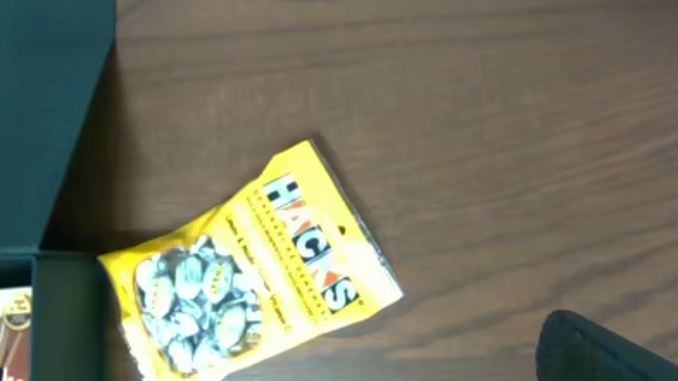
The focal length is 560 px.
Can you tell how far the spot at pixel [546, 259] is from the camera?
35.3 cm.
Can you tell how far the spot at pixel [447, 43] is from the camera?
37.4 cm.
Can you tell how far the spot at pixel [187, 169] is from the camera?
38.3 cm.
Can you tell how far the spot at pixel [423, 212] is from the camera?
36.3 cm.
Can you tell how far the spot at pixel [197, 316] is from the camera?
34.7 cm.
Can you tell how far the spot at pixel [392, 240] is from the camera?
36.3 cm.
